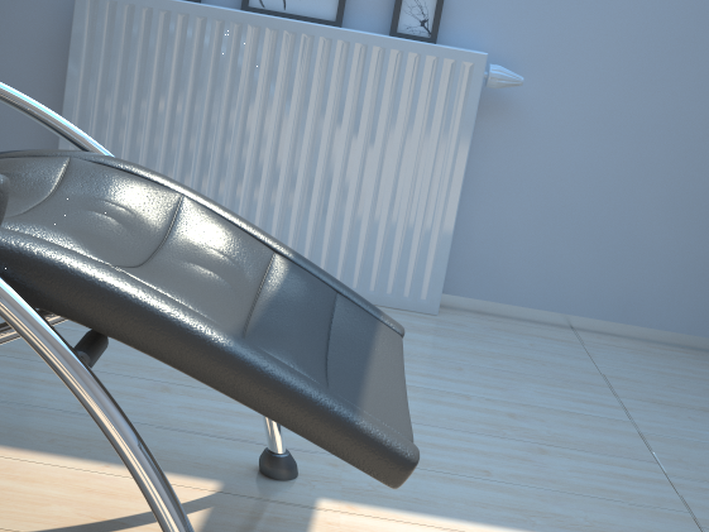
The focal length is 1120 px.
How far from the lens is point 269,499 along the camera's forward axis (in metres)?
1.99

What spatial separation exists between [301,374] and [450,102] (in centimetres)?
201

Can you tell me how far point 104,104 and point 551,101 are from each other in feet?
4.38

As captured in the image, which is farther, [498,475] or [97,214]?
[498,475]

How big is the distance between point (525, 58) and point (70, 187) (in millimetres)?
1940

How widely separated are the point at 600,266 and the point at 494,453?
1.27m

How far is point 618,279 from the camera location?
3.51 meters

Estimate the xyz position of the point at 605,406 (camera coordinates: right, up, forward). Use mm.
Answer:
(635, -354, 2836)

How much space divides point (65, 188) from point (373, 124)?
165cm

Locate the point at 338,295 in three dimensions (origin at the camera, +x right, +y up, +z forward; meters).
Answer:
(-0.03, -0.05, 1.89)

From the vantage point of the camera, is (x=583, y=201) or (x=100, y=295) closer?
(x=100, y=295)

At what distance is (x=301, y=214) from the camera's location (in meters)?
3.35

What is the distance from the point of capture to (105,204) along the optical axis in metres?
1.70

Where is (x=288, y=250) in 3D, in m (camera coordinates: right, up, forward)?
(-0.11, 0.03, 1.92)

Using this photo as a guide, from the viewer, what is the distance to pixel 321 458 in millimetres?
2213

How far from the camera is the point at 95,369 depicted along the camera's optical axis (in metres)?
2.48

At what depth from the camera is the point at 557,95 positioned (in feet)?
11.1

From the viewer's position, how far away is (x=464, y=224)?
347 cm

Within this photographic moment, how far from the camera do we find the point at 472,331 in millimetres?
3304

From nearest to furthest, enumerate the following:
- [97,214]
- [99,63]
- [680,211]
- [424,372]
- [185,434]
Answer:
[97,214]
[185,434]
[424,372]
[99,63]
[680,211]

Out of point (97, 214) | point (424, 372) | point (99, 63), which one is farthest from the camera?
point (99, 63)

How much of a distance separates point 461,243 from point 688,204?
2.31ft

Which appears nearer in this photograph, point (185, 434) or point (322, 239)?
point (185, 434)
